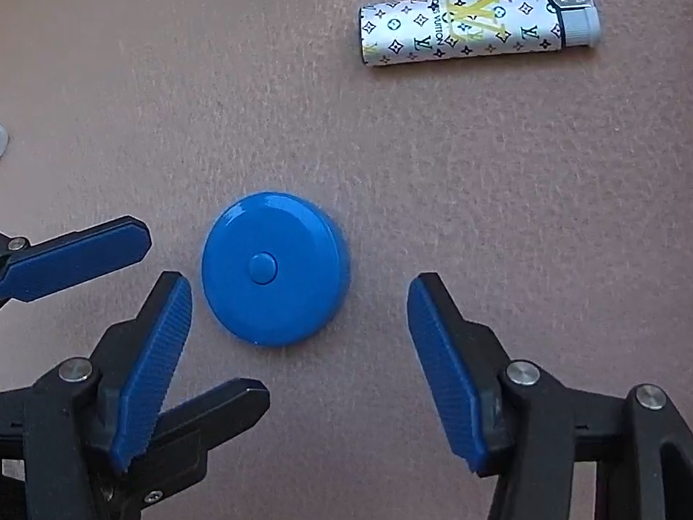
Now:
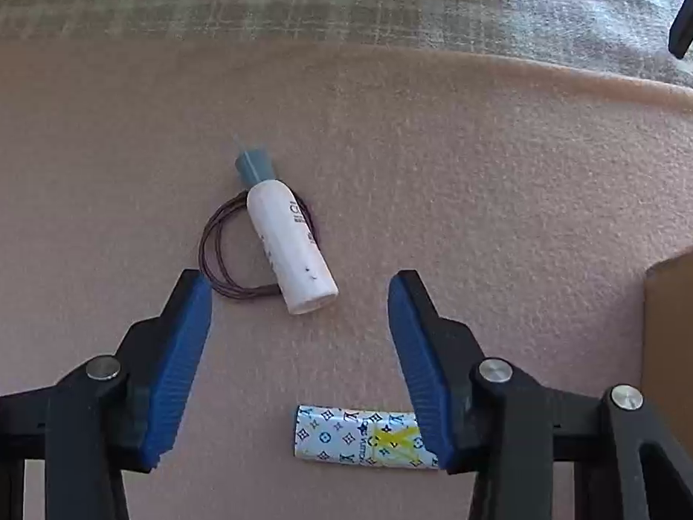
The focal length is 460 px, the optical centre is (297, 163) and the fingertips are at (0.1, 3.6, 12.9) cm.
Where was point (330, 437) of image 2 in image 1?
[400, 23]
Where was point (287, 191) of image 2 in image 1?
out of view
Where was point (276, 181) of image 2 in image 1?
out of view
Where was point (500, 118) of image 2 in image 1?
out of view
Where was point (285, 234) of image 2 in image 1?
out of view
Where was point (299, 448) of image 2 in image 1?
[367, 45]
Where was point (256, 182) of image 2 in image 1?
out of view
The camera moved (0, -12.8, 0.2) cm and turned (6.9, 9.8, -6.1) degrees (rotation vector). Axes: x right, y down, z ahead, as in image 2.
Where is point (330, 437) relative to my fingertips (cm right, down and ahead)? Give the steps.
In image 1: (400, 23)
Lens distortion: too large to triangulate
Depth by eye ≈ 15.0 cm
Right of the camera ≈ 1.2 cm
Down from the camera ≈ 10.3 cm
From the fingertips = (right, down, depth) − fingertips = (1.2, 10.3, 15.0) − (0.1, 3.6, 12.9) = (1.1, 6.7, 2.1) cm
If I closed now, would that point be between the fingertips? no
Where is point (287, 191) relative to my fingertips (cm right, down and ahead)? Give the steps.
In image 1: out of view, so can't triangulate
Depth by eye ≈ 18.6 cm
Right of the camera = (x − centre x) × depth ÷ focal length = (287 − 297) × 18.6 ÷ 460 = -0.4 cm
Down from the camera = (y − centre y) × depth ÷ focal length = (191 − 163) × 18.6 ÷ 460 = 1.1 cm
From the fingertips = (right, down, depth) − fingertips = (-0.4, 1.1, 18.6) − (0.1, 3.6, 12.9) = (-0.5, -2.5, 5.7) cm
If I closed now, would that point be between the fingertips? no
